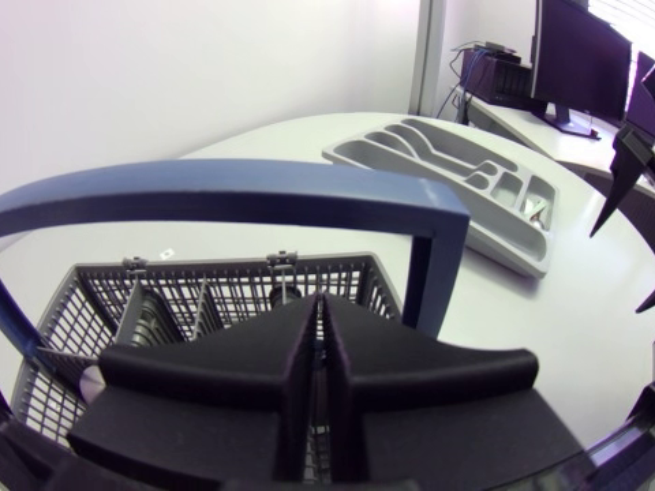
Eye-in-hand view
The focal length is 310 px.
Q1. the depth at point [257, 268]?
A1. The depth is 18.0 cm.

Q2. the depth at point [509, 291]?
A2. The depth is 32.1 cm.

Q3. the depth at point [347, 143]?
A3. The depth is 47.9 cm.

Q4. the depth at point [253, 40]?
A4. The depth is 56.5 cm.

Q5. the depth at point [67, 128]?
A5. The depth is 36.5 cm.

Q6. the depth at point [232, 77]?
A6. The depth is 58.1 cm.

